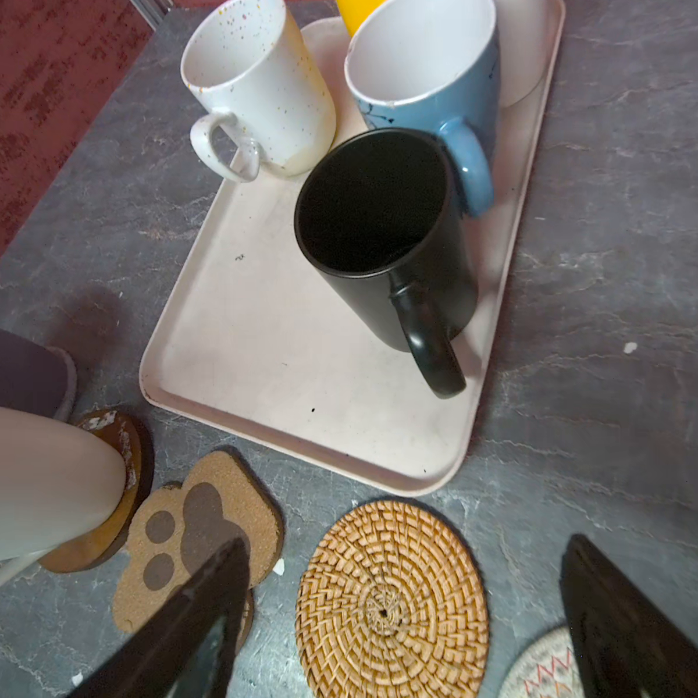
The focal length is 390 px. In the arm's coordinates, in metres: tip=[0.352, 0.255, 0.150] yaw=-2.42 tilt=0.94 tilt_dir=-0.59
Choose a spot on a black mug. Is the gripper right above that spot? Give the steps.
Black mug: pixel (376, 219)
Where the gripper would land: (477, 543)
Offset right in the image ≈ -0.038 m
Offset up in the image ≈ 0.166 m
Image right, in the arm's axes = (cos(yaw), sin(yaw)) = (cos(-2.42), sin(-2.42)) = (-0.751, -0.661)
Image up, in the arm's axes = (-sin(yaw), cos(yaw)) = (0.661, -0.751)
Move = offset right * image right + offset up * image up = -0.038 * (-0.751, -0.661) + 0.166 * (0.661, -0.751) = (0.138, -0.100) m
Goal = tip + move = (0.352, 0.255) + (0.138, -0.100) = (0.490, 0.155) m
Length of the move = sqrt(0.138^2 + (-0.100)^2) = 0.170 m
Lined up (within 0.02 m)? 0.170 >= 0.02, so no
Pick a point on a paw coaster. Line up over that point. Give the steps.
Paw coaster: pixel (190, 517)
Where the gripper would land: (477, 543)
Offset right in the image ≈ -0.190 m
Offset up in the image ≈ 0.014 m
Image right, in the arm's axes = (cos(yaw), sin(yaw)) = (cos(-2.42), sin(-2.42)) = (-0.751, -0.661)
Image up, in the arm's axes = (-sin(yaw), cos(yaw)) = (0.661, -0.751)
Move = offset right * image right + offset up * image up = -0.190 * (-0.751, -0.661) + 0.014 * (0.661, -0.751) = (0.152, 0.115) m
Goal = tip + move = (0.352, 0.255) + (0.152, 0.115) = (0.504, 0.370) m
Length of the move = sqrt(0.152^2 + 0.115^2) = 0.191 m
Lined up already (within 0.02 m)? 0.191 >= 0.02, so no
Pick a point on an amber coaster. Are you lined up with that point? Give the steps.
Amber coaster: pixel (391, 604)
Where the gripper would land: (477, 543)
Offset right in the image ≈ -0.049 m
Offset up in the image ≈ -0.028 m
Image right, in the arm's axes = (cos(yaw), sin(yaw)) = (cos(-2.42), sin(-2.42)) = (-0.751, -0.661)
Image up, in the arm's axes = (-sin(yaw), cos(yaw)) = (0.661, -0.751)
Move = offset right * image right + offset up * image up = -0.049 * (-0.751, -0.661) + (-0.028) * (0.661, -0.751) = (0.018, 0.053) m
Goal = tip + move = (0.352, 0.255) + (0.018, 0.053) = (0.370, 0.308) m
Length of the move = sqrt(0.018^2 + 0.053^2) = 0.056 m
Lined up (within 0.02 m)? 0.056 >= 0.02, so no
